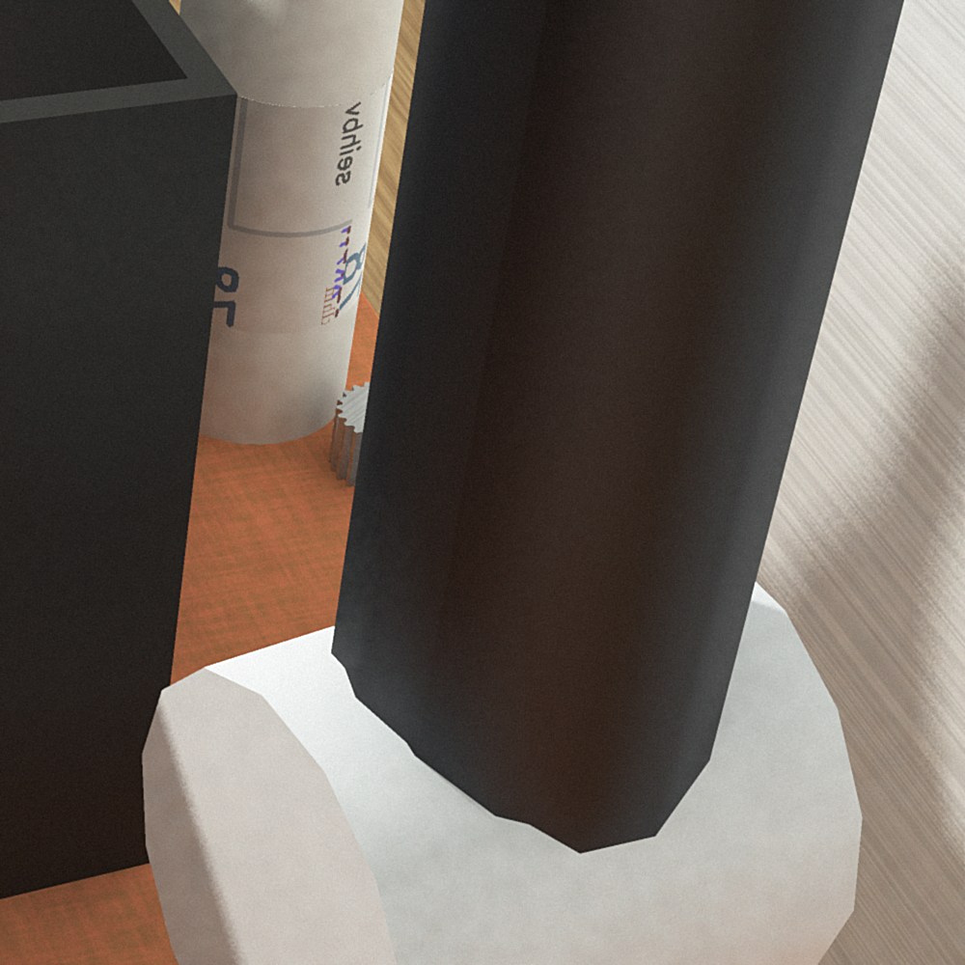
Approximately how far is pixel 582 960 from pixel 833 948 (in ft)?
3.000

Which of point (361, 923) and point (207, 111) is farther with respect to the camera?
point (207, 111)

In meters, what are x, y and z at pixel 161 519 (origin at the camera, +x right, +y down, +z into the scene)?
(-0.071, 0.008, 0.649)

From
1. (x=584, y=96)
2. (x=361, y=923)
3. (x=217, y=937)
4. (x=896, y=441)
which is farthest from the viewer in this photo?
(x=896, y=441)

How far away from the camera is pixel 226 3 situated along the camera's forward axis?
773 millimetres

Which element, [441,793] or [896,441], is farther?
[896,441]

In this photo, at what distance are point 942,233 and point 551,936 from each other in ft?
2.516

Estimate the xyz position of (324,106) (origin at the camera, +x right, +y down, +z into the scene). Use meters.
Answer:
(-0.042, -0.101, 0.788)

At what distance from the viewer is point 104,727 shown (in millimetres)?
682

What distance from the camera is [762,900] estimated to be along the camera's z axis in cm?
54.9

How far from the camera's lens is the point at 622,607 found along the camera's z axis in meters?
0.488

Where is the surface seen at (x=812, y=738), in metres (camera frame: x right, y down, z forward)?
(0.062, 0.048, 0.551)

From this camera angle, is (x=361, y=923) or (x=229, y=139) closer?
(x=361, y=923)

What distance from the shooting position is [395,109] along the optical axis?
2.344 metres

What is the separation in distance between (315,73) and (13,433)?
7.89 inches

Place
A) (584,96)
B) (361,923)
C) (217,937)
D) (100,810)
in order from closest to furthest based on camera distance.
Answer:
(584,96) < (361,923) < (217,937) < (100,810)

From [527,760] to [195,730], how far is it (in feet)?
0.240

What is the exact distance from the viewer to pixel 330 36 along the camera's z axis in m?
0.774

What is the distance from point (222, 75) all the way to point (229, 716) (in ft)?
0.447

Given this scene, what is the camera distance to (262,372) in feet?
2.756

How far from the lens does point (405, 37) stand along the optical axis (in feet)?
7.993

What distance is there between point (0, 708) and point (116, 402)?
86mm

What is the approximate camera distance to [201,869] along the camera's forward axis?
0.562 meters
